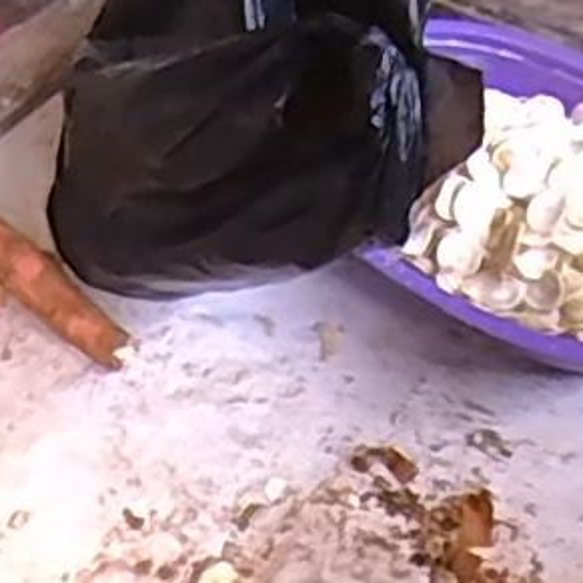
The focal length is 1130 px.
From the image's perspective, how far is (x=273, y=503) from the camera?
2.023ft

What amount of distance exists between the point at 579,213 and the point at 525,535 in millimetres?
173

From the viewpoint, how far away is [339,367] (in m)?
0.669

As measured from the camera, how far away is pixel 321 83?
503 mm

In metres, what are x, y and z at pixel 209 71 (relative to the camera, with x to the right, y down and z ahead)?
(-0.039, -0.105, 0.534)

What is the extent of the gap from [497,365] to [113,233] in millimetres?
233

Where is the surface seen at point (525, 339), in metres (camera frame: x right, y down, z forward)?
(0.123, 0.025, 0.596)

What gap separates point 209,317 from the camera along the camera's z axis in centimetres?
70.0

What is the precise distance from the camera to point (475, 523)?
596 millimetres

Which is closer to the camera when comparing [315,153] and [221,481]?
[315,153]

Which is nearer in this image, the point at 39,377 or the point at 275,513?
the point at 275,513

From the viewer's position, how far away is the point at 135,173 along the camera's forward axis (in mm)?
607

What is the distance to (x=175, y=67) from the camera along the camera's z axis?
21.92 inches

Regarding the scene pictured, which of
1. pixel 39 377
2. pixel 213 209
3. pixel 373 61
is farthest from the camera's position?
pixel 39 377

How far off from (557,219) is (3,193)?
0.386m

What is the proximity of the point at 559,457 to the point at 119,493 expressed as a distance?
9.46 inches

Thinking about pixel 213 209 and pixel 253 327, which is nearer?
pixel 213 209

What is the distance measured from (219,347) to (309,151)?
18.8 cm

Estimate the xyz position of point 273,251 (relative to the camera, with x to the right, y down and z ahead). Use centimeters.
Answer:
(-0.9, -1.9, 54.0)

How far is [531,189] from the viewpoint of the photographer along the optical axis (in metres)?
0.636

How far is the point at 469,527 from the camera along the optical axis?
59.4cm

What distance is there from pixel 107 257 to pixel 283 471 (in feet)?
0.504

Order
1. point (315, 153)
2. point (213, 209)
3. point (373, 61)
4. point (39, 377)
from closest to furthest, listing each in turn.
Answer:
point (373, 61) → point (315, 153) → point (213, 209) → point (39, 377)
